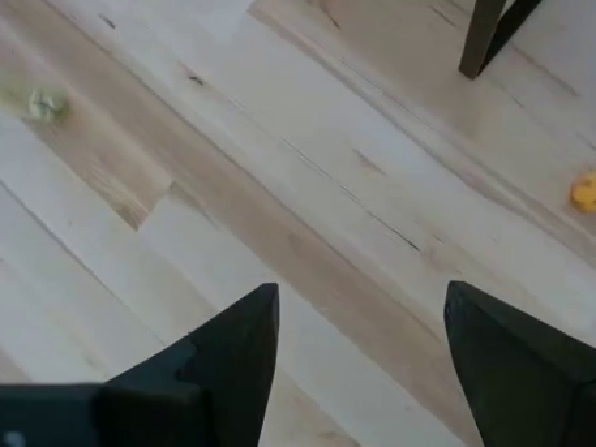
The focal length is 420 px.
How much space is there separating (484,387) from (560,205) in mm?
172

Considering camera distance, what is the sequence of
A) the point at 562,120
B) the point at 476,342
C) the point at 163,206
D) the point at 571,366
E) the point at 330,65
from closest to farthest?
the point at 571,366
the point at 476,342
the point at 562,120
the point at 330,65
the point at 163,206

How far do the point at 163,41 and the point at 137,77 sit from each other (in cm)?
2.9

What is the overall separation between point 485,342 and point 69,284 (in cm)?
29.4

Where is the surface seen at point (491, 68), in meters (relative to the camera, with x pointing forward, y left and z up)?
(0.222, -0.105, 0.084)

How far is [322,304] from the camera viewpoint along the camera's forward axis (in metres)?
0.25

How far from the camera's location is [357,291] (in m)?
0.24

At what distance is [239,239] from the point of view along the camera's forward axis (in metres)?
0.27

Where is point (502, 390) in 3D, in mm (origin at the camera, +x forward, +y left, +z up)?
(75, -38, -31)

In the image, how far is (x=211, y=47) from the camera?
268 mm

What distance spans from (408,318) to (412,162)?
0.292 ft

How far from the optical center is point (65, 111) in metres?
0.30

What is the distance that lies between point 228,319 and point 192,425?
1.15 inches

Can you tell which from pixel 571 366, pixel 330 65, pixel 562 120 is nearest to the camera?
pixel 571 366

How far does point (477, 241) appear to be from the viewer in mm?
226

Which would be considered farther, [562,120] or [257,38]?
[257,38]

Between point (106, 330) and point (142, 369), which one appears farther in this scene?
point (106, 330)

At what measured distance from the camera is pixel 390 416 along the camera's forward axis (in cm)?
24.0

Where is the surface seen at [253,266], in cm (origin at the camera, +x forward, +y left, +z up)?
(26.2, 2.7, -2.7)

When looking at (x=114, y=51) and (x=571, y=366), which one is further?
(x=114, y=51)

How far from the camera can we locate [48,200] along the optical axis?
304mm

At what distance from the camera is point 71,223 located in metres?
0.30

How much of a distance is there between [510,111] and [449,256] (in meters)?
0.09
